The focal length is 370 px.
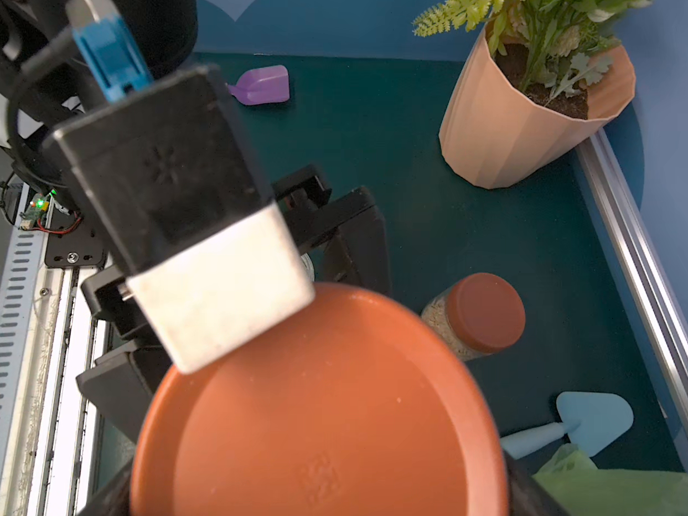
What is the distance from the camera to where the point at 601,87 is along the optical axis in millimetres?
525

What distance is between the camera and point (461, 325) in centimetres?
42.0

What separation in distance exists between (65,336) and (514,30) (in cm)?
64.8

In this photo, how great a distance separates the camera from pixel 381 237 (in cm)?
16.6

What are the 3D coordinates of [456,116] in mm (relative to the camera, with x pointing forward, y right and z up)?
(556, 157, 188)

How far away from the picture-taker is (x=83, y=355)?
0.42 metres

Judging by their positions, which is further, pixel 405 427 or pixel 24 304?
pixel 24 304

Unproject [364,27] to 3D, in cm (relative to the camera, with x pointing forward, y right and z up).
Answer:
(66.1, 3.2, 37.2)

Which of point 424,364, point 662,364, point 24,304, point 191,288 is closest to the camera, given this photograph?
point 191,288

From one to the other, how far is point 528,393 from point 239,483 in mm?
541

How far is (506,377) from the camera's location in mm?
528

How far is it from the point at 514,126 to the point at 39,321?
2.066 feet

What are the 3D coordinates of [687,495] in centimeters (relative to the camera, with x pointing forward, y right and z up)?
(22.7, 18.9, -12.4)

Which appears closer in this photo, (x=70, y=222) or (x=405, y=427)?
(x=405, y=427)

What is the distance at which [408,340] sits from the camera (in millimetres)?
83

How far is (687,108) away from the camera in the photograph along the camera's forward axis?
51.8 centimetres

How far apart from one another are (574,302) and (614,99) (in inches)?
10.32

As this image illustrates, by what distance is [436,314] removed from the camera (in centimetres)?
45.2

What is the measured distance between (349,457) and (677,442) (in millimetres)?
652

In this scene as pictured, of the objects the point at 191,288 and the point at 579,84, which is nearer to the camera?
the point at 191,288

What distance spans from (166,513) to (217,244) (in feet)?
0.17

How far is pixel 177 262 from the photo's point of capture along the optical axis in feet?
0.19

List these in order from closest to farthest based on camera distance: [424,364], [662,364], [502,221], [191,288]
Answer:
[191,288] → [424,364] → [662,364] → [502,221]
